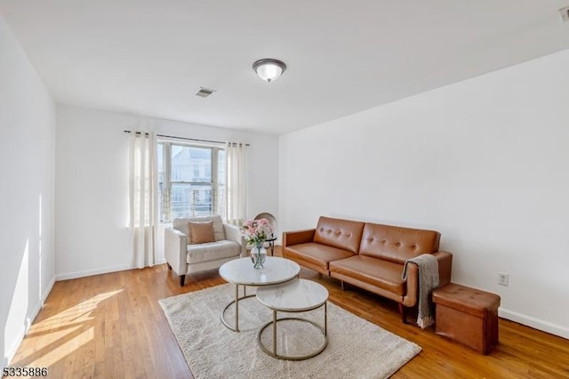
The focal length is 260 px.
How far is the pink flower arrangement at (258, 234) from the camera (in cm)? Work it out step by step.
Edges: (241, 232), (272, 232)
Physical span: about 32.3 cm
Apparent span = 272 - 241 = 31 px
Distance from the camera = focal length * physical span / apparent span = 260 * 32.3 / 31 = 270.9 cm
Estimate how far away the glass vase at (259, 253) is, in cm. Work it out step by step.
Edges: (256, 242), (260, 268)
Physical span: about 26.7 cm
Apparent span = sqrt((260 - 256)^2 + (268 - 242)^2) = 26 px
Distance from the camera = focal length * physical span / apparent span = 260 * 26.7 / 26 = 267.0 cm
